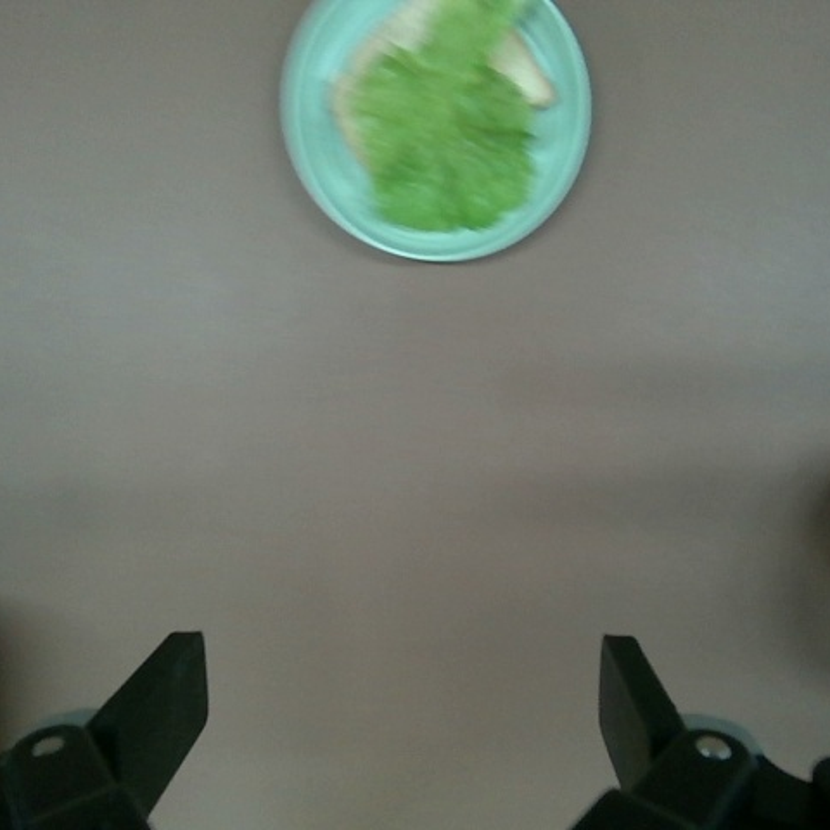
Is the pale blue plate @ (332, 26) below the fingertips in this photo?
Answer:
No.
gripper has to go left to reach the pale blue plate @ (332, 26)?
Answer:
Yes.
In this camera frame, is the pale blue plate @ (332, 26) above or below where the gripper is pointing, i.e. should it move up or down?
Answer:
In the picture, up.
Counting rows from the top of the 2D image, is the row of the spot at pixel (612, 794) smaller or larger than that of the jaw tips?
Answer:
The row number is larger for the spot at pixel (612, 794).
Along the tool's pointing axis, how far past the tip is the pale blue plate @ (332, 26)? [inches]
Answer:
Approx. 12.1 in.
